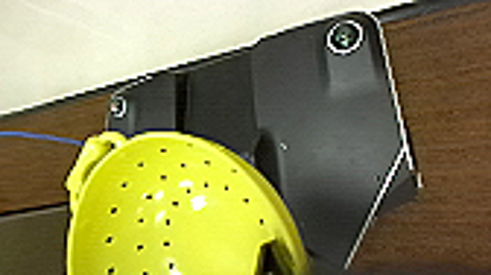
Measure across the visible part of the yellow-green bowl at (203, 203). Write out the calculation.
Actual span ≈ 11.9 cm
Edges: (71, 203), (282, 203)
Span in pixels = 282 - 71 = 211 px
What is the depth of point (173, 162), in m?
0.16
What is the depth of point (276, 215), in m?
0.13
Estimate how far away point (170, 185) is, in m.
0.16
